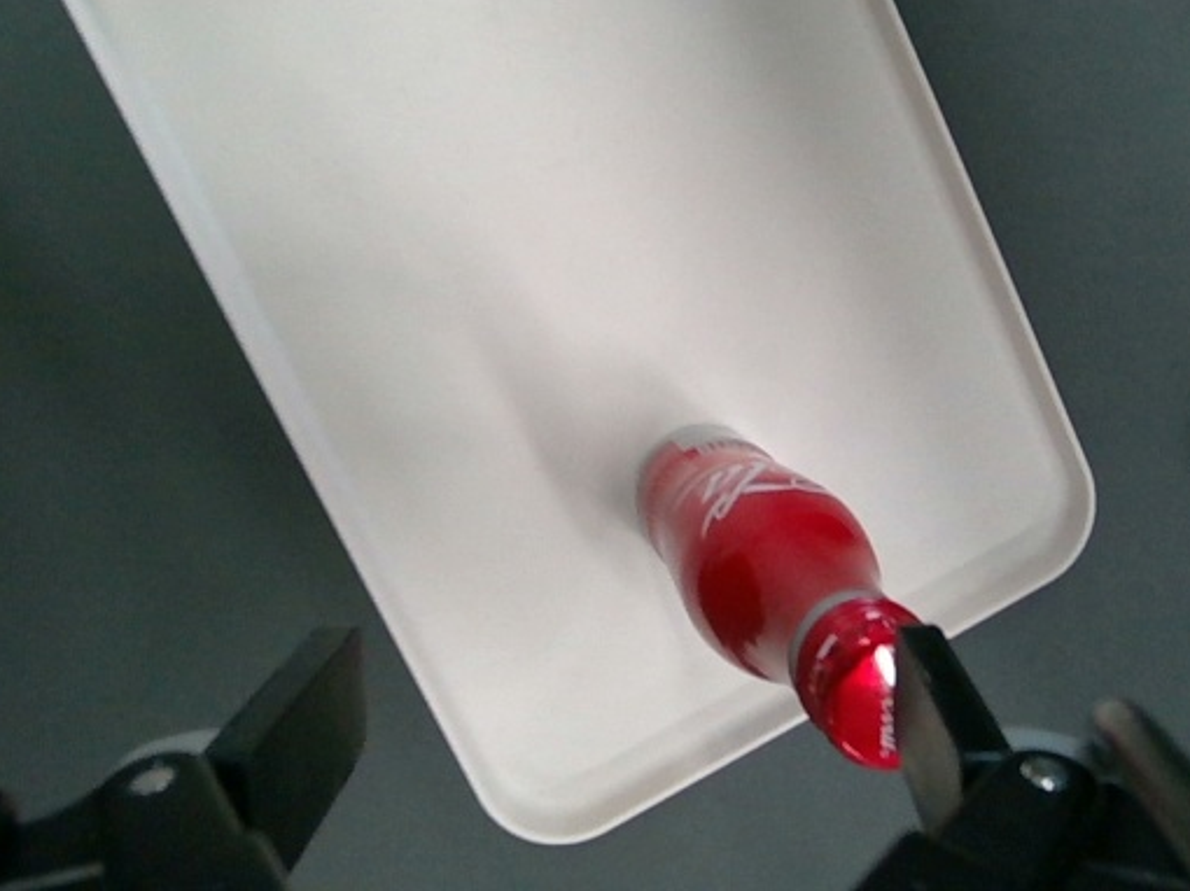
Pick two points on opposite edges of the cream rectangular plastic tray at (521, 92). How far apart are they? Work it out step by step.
Real size: about 25.6 cm
Edges: (267, 388), (912, 57)
Size in the image = sqrt((912 - 267)^2 + (388 - 57)^2) = 725 px
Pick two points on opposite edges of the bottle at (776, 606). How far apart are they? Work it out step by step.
Real size: about 5.0 cm
Edges: (731, 661), (851, 515)
Size in the image = sqrt((851 - 731)^2 + (661 - 515)^2) = 189 px
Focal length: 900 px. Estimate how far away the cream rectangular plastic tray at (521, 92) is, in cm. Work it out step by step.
Depth = focal length * real size / size in the image = 900 * 25.6 / 725 = 31.8 cm
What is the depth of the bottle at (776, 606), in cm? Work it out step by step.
Depth = focal length * real size / size in the image = 900 * 5.0 / 189 = 23.8 cm
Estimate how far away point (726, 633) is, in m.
0.233
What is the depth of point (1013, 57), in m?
0.342
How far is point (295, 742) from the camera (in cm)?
11.8
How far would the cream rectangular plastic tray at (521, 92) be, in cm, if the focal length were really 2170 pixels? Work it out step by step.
Depth = focal length * real size / size in the image = 2170 * 25.6 / 725 = 76.6 cm
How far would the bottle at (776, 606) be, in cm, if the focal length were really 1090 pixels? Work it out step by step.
Depth = focal length * real size / size in the image = 1090 * 5.0 / 189 = 28.8 cm
